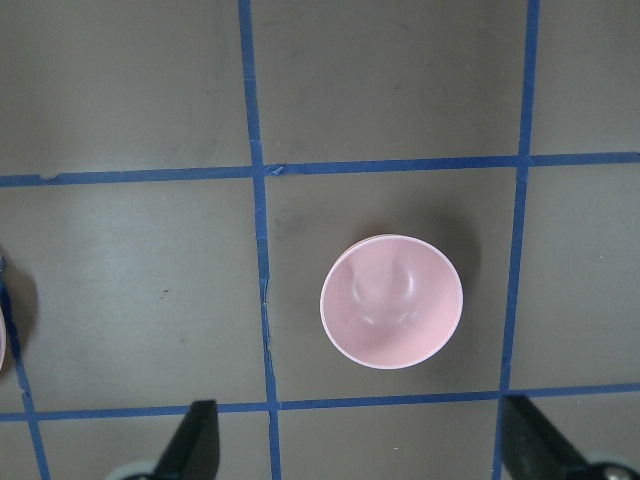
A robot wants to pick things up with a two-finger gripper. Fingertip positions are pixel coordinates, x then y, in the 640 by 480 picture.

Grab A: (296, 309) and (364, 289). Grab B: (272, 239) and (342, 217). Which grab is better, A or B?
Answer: A

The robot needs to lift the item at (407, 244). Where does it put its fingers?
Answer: [[382, 293], [459, 260]]

